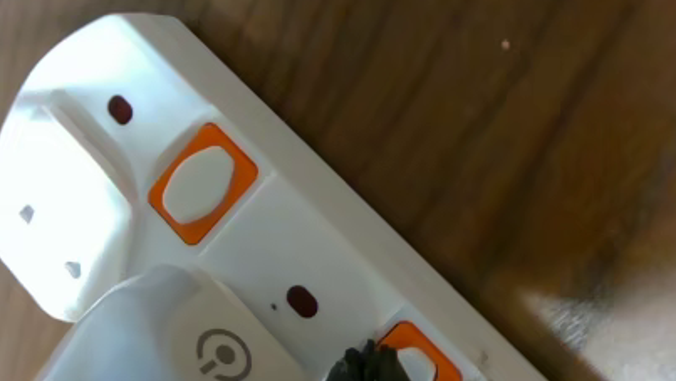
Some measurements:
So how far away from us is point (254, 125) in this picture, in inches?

4.5 in

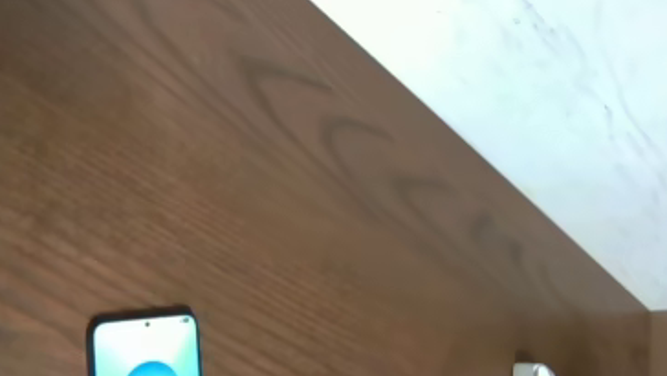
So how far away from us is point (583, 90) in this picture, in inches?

23.5 in

